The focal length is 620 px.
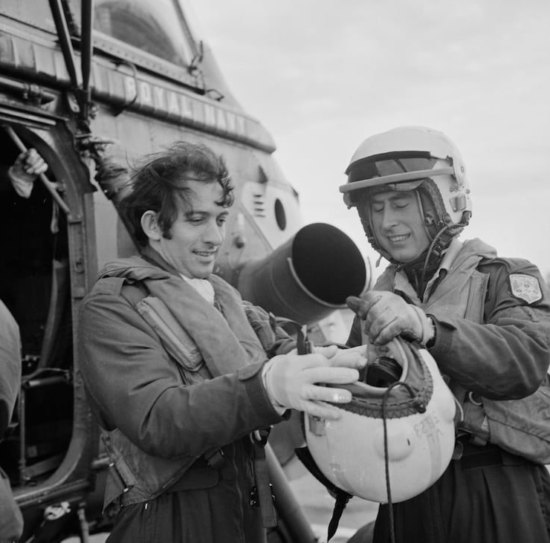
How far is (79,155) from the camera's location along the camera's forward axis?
2951 mm

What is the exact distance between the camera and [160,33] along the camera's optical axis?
4021 mm

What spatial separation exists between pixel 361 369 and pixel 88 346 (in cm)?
71

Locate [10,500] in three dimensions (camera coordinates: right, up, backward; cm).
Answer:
(-89, -77, -209)

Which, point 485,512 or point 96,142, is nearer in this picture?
point 485,512

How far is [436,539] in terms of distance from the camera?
177 centimetres

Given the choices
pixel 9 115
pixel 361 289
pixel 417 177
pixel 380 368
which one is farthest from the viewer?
pixel 361 289

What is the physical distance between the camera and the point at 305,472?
428 cm

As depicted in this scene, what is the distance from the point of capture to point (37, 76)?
2763 millimetres

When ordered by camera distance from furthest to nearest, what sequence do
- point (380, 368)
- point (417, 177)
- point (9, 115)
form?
point (9, 115), point (417, 177), point (380, 368)

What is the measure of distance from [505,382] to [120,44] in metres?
2.93

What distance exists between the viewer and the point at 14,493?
2648 millimetres

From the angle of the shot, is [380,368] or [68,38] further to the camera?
[68,38]

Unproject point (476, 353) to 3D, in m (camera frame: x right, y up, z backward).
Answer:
(0.50, -0.20, -1.54)

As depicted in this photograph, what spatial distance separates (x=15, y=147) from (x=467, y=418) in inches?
109

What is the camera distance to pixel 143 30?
396 cm

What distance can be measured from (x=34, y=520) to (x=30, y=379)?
75 centimetres

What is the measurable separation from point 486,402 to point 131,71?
2.60 meters

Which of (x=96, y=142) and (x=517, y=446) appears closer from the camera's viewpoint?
(x=517, y=446)

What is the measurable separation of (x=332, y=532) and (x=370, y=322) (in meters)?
0.55

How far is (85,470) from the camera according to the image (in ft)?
9.48

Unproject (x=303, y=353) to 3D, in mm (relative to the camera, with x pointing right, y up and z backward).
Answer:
(64, -182, -1374)

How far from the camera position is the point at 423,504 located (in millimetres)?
1808
